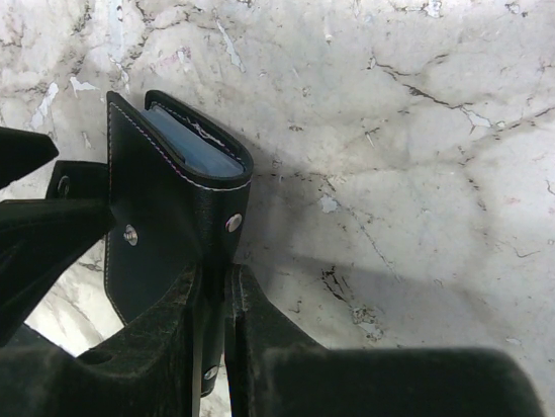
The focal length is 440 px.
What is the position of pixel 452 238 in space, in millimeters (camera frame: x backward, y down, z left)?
(-131, 9, -50)

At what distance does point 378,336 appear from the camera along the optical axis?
152 mm

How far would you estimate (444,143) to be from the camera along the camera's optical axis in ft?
0.409

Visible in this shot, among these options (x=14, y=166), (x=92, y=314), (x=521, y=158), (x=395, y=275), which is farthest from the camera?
(x=92, y=314)

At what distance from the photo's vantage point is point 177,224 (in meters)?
0.141

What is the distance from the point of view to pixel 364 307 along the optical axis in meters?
0.152

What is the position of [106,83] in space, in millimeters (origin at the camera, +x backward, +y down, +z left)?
(-187, -55, 75)

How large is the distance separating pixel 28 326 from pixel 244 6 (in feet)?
0.901

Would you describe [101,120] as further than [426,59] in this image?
Yes

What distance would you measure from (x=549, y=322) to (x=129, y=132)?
140 mm

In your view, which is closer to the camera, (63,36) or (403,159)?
(403,159)

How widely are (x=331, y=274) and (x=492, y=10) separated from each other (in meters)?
0.090

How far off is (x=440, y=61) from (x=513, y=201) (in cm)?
4.2

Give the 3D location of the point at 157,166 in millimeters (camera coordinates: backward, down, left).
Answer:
(-140, -14, 39)

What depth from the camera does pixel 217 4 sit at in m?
0.149

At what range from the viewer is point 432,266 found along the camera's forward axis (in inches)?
5.35

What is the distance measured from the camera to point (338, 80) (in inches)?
5.32

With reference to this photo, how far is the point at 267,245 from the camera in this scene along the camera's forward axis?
0.544ft

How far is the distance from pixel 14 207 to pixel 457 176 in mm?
136

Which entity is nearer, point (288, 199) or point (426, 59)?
point (426, 59)

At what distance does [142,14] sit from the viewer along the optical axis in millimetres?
166

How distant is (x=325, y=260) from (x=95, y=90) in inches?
5.00

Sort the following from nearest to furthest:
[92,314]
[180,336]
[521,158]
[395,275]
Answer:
1. [180,336]
2. [521,158]
3. [395,275]
4. [92,314]
